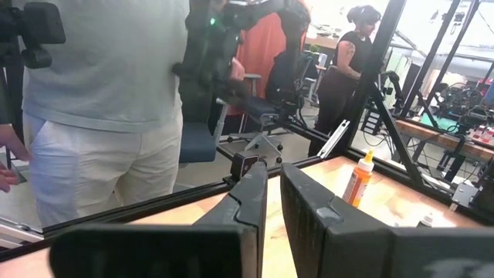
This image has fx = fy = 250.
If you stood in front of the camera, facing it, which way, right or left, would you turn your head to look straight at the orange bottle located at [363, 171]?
Left.
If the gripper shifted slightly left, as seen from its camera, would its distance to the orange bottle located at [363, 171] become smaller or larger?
Larger.
